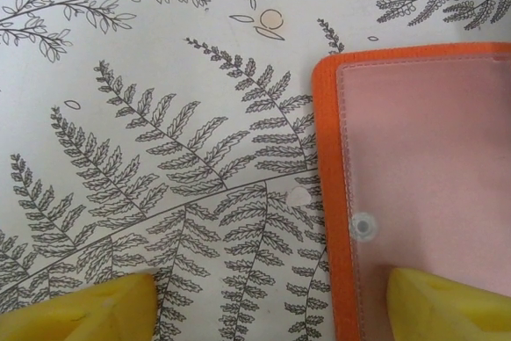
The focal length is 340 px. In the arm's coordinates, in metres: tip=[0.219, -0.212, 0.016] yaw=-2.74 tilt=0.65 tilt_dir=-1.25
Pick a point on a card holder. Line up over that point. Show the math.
Card holder: pixel (428, 131)
Where the gripper would land: (270, 286)
Offset right in the picture ≈ 0.048 m
Offset up in the picture ≈ 0.044 m
Picture right, in the arm's axes = (cos(yaw), sin(yaw)) = (cos(-2.74), sin(-2.74)) = (-0.920, -0.391)
Picture up, in the arm's axes = (-sin(yaw), cos(yaw)) = (0.391, -0.920)
Move = offset right × picture right + offset up × picture up = 0.048 × (-0.920, -0.391) + 0.044 × (0.391, -0.920) = (-0.027, -0.059) m
New position = tip + move = (0.219, -0.212) + (-0.027, -0.059) = (0.192, -0.271) m
Length of the move = √((-0.027)² + (-0.059)²) = 0.065 m
Already lined up (within 0.02 m)? 0.065 ≥ 0.02, so no
